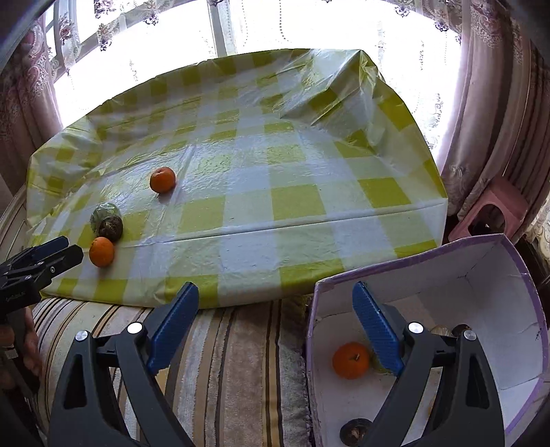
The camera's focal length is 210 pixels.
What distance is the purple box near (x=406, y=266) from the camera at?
17.7 cm
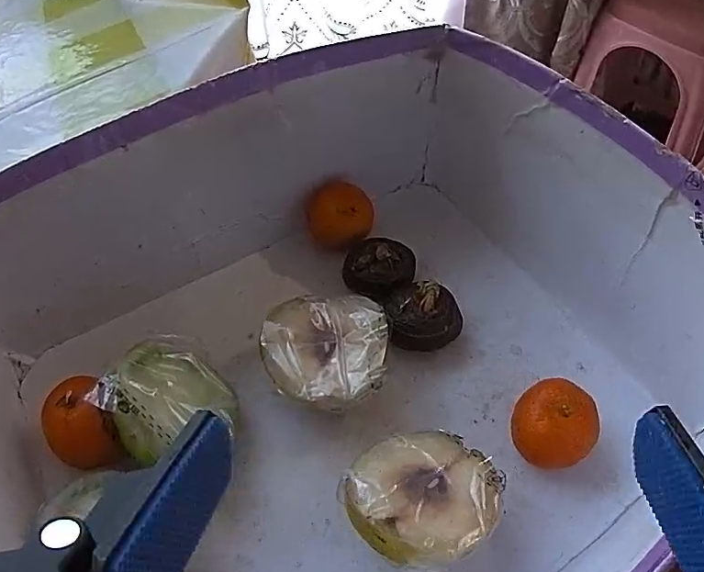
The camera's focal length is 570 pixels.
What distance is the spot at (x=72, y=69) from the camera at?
27.8 cm
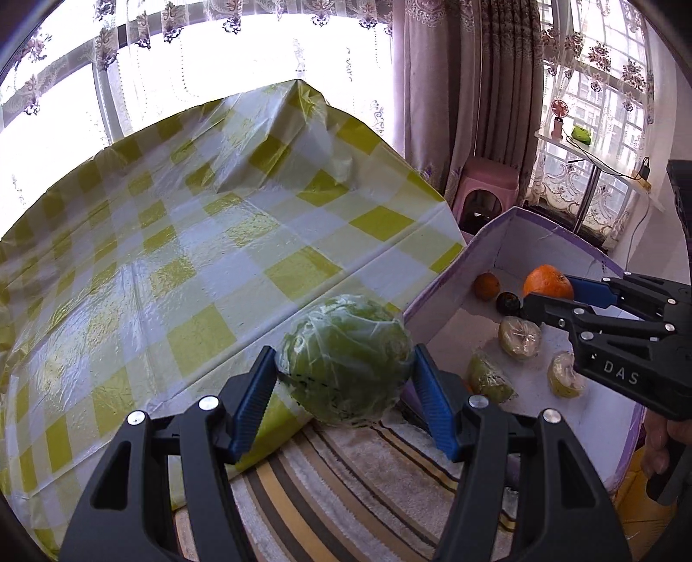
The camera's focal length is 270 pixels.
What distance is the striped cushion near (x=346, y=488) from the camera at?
12.3 cm
